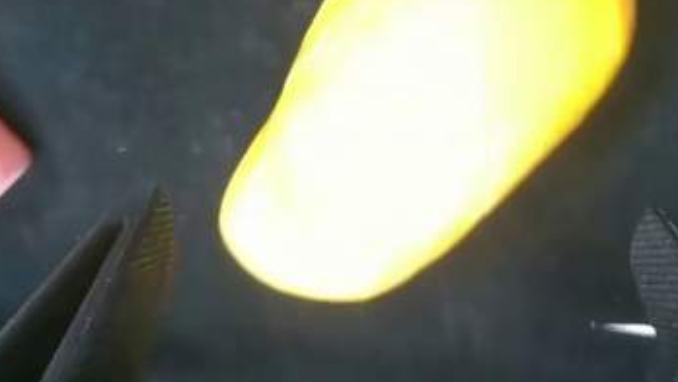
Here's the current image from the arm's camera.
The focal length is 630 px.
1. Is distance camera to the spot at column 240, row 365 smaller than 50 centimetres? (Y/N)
Y
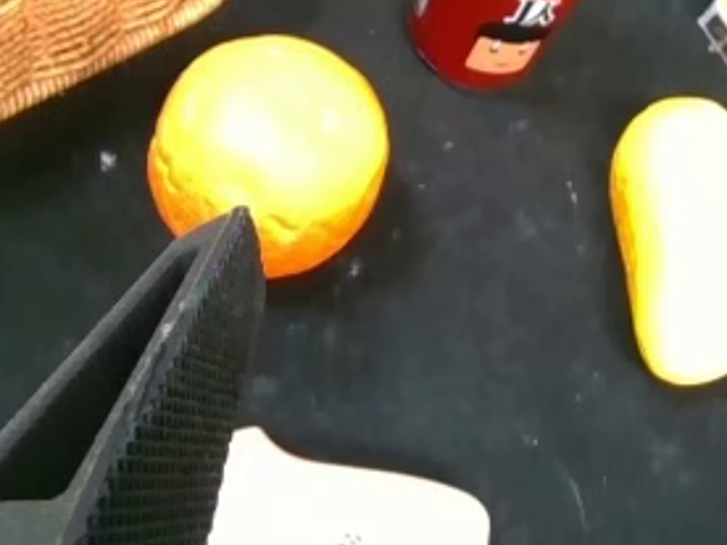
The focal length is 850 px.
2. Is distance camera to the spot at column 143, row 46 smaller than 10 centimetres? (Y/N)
N
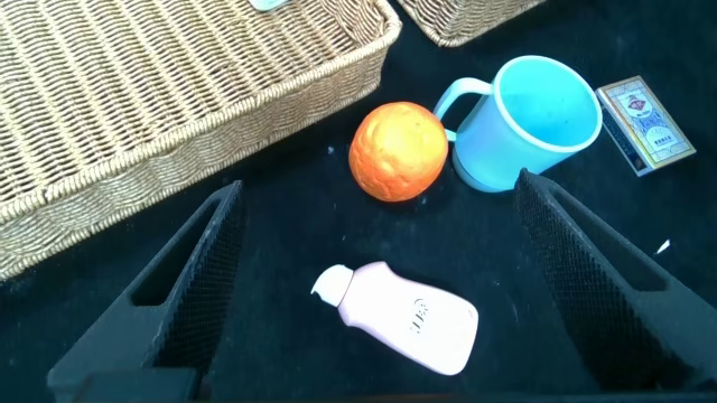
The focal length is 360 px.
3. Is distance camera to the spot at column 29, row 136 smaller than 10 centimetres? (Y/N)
N
